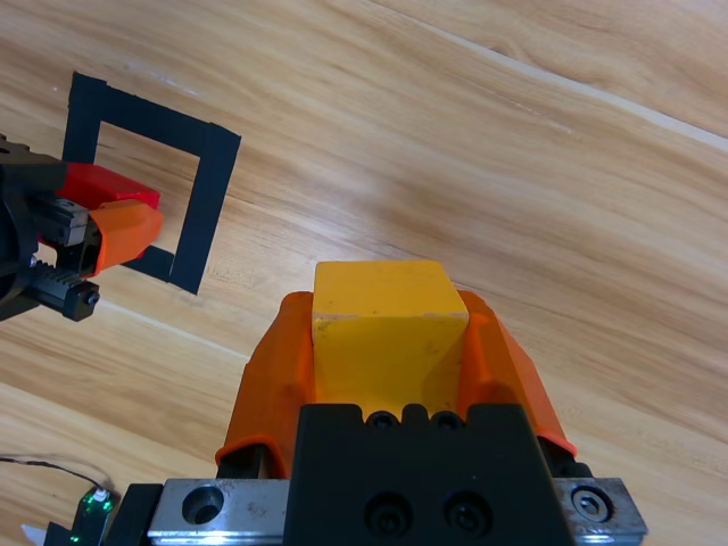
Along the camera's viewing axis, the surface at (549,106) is 23.2 cm out.
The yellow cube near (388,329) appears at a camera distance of 12.2 cm.
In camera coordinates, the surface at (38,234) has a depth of 17.0 cm.
